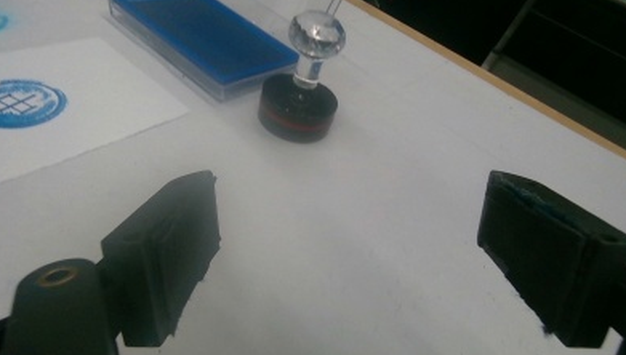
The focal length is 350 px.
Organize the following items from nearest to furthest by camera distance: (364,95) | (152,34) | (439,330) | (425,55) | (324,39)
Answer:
(439,330) → (324,39) → (152,34) → (364,95) → (425,55)

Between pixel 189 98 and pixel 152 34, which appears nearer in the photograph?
pixel 189 98

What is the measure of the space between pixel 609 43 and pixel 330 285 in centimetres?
161.0

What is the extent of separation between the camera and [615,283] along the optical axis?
63 millimetres

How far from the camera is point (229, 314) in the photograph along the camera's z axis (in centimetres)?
14.6

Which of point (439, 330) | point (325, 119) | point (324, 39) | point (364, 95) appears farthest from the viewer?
point (364, 95)

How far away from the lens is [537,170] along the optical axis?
0.299 meters

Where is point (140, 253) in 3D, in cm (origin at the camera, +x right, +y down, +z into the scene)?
(-3.0, 1.3, 6.2)

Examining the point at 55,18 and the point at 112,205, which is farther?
the point at 55,18

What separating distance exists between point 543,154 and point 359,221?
23.1 centimetres

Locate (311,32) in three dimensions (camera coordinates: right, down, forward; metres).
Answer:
(-0.001, -0.083, 0.200)

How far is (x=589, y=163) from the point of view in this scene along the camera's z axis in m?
0.334

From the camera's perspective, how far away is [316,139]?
0.785 ft

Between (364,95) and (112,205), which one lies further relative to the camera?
(364,95)

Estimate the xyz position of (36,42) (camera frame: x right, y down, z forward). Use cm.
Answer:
(-18.6, -9.1, 23.8)

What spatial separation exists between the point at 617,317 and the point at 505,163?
25.5 centimetres

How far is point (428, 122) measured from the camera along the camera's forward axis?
304mm

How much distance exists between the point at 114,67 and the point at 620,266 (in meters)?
0.278

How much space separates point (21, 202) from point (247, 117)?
0.130m

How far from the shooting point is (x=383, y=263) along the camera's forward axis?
0.186m

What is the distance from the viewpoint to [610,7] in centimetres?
95.0

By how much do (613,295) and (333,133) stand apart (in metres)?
0.203

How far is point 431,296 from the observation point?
0.585ft
